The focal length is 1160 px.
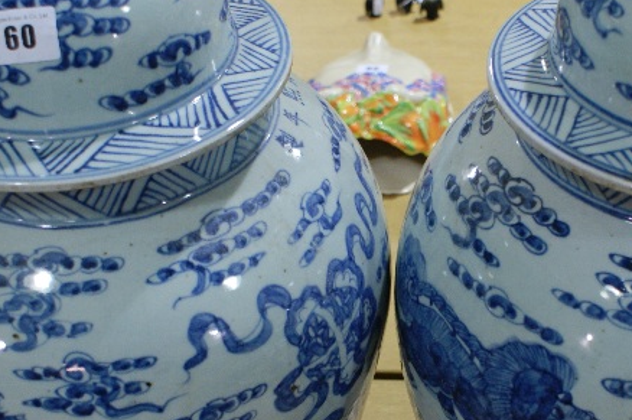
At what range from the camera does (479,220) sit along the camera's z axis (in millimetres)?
801

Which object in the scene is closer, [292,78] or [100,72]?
[100,72]

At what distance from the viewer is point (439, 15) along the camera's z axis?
79.0 inches

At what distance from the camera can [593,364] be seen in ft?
2.44

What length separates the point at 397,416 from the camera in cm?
136

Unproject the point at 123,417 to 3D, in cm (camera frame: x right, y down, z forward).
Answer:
(-13, 14, 79)

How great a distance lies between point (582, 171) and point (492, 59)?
129 mm

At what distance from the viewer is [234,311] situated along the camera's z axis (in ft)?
2.59

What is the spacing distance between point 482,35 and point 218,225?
4.07 ft

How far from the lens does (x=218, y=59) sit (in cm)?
81

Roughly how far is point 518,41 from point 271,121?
19cm

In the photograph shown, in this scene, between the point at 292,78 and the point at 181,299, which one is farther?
the point at 292,78

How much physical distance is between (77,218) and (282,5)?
1323mm

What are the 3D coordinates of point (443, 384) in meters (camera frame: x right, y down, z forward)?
(0.09, 0.13, 0.84)

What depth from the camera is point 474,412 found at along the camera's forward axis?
819mm

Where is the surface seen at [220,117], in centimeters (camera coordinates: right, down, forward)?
(-6, -6, 77)

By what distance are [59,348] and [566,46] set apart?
1.27ft

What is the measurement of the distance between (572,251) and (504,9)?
1.33 meters

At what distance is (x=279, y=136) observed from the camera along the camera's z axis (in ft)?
2.81

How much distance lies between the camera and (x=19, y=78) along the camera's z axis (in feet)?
2.45

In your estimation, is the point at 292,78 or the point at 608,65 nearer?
the point at 608,65
